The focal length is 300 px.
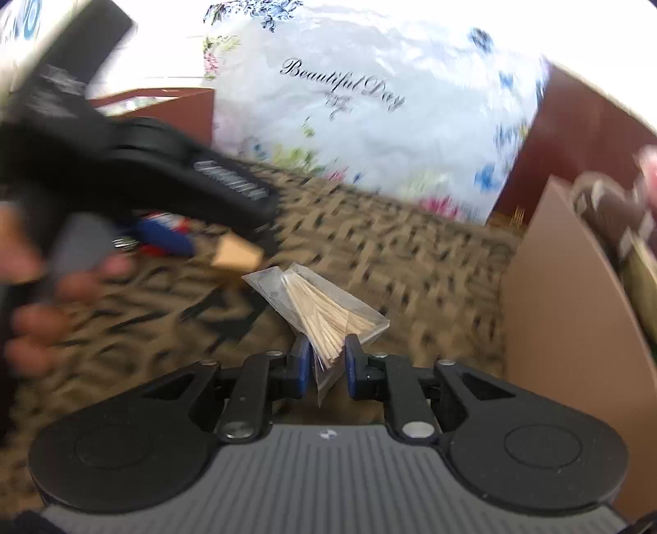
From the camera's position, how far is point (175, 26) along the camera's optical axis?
0.363 m

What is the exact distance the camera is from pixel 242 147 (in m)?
0.451

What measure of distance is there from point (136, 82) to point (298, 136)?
39.6 cm

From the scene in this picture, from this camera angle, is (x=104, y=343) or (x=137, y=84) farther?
(x=137, y=84)

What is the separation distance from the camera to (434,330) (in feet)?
0.703

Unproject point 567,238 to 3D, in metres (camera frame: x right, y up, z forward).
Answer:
(0.153, 0.019, 0.154)

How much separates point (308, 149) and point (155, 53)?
14.96 inches

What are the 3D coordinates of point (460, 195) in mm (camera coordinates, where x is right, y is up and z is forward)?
(170, 93, 367)

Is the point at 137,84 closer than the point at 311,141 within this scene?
No

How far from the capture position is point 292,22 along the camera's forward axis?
30.9 cm

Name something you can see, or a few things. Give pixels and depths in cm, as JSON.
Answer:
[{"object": "tan box", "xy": [574, 328], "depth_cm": 12.2}]

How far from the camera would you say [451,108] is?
310 millimetres

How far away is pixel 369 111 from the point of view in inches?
13.90

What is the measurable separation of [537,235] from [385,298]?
13.8cm

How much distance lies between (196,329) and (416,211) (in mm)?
283

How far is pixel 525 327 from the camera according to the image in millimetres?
186

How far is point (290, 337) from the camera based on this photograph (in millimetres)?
191

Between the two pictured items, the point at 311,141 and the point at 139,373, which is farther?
the point at 311,141
